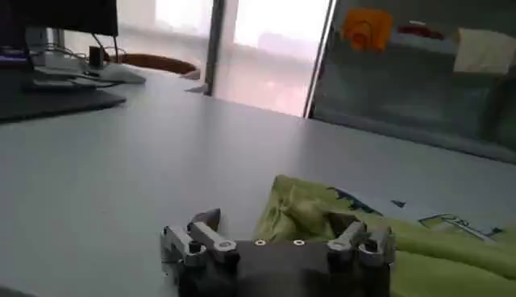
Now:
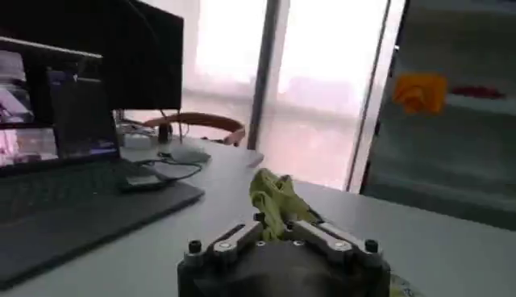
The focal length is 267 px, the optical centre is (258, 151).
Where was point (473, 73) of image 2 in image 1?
[421, 16]
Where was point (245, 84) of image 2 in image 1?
[200, 24]
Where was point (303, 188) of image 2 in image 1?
[238, 107]
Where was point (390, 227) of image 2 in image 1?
[313, 134]
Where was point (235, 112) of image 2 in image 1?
[189, 56]
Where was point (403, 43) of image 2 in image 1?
out of view
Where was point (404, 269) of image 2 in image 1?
[311, 157]
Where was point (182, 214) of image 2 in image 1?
[96, 113]
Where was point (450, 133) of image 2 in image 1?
[396, 76]
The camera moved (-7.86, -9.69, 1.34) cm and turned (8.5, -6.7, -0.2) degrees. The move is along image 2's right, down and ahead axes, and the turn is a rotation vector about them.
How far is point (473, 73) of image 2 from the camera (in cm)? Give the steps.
Same point in image 1: (421, 16)
Lens distortion: small
Without the rotation = (421, 16) rotated by (-8.5, 6.7, 0.2) degrees = (455, 55)
Shift in x = 455 − 473 = -18 px
Pixels from centre = 455 − 258 = 197 px
Depth = (focal length × move right − pixels from centre × move ahead) / shift = (267 × (-7.86) − 197 × 1.34) / (-18) = (-2098.62 − 263.98) / (-18) = -2362.6 / (-18) = 131.3 cm
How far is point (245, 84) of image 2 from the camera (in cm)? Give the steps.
Same point in image 1: (200, 24)
Lens distortion: small
Without the rotation = (200, 24) rotated by (-8.5, 6.7, 0.2) degrees = (235, 71)
Shift in y = 71 − 84 = -13 px
Pixels from centre = 71 − 151 = -80 px
Depth = (focal length × move down − pixels from centre × move ahead) / shift = (267 × (-9.69) − (-80) × 1.34) / (-13) = (-2587.23 − (-107.2)) / (-13) = -2480.03 / (-13) = 190.8 cm
